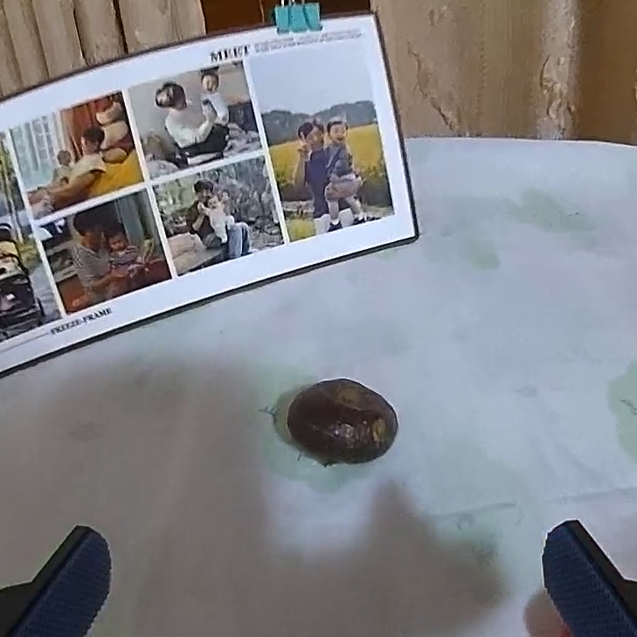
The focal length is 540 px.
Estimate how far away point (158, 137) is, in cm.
25.2
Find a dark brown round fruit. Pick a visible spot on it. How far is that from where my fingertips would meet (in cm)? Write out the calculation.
Where the fingertips would meet: pixel (324, 515), depth ≈ 13.1 cm
Dark brown round fruit: pixel (338, 423), depth ≈ 19.2 cm
Ahead = object depth - fingertip depth = 19.2 - 13.1 = 6.1 cm
Right of the fingertips ≈ 0.5 cm
Down from the fingertips ≈ -1.7 cm
Total distance = √(ahead² + right² + down²) = √(6.1² + 0.5² + (-1.7)²) = 6.4 cm
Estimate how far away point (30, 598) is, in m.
0.077
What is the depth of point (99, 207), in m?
0.255
